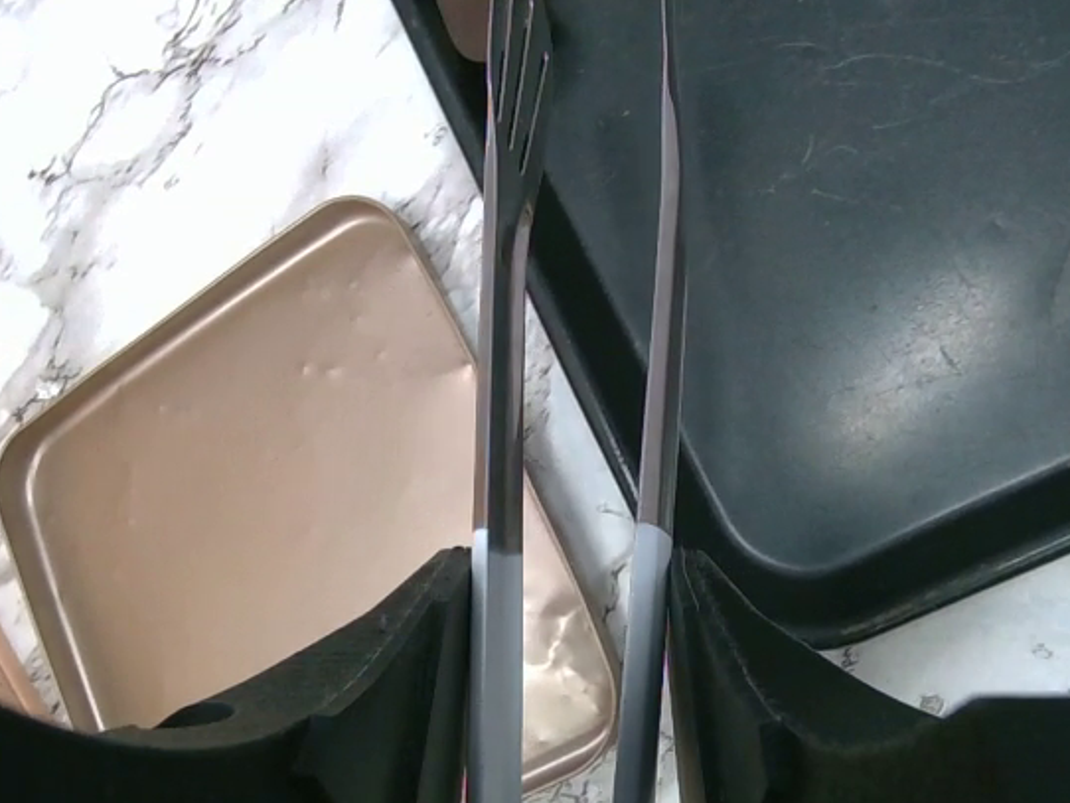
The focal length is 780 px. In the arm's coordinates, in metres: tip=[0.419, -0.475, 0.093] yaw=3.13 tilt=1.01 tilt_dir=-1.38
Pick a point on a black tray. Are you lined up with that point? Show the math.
Black tray: at (960, 204)
Where the gripper would land if it went straight down: (573, 569)
Error right in the image ≈ 0.081 m
Error up in the image ≈ 0.090 m
Image right, in the arm's axes = (cos(yaw), sin(yaw)) = (cos(3.13), sin(3.13)) = (-1.000, 0.012)
Image up, in the arm's axes = (-sin(yaw), cos(yaw)) = (-0.012, -1.000)
Move = error right × image right + error up × image up = 0.081 × (-1.000, 0.012) + 0.090 × (-0.012, -1.000) = (-0.082, -0.089) m
Target = tip + move = (0.419, -0.475) + (-0.082, -0.089) = (0.337, -0.564) m
Distance to move = √((-0.082)² + (-0.089)²) = 0.121 m
Lined up (within 0.02 m)? 0.121 ≥ 0.02, so no
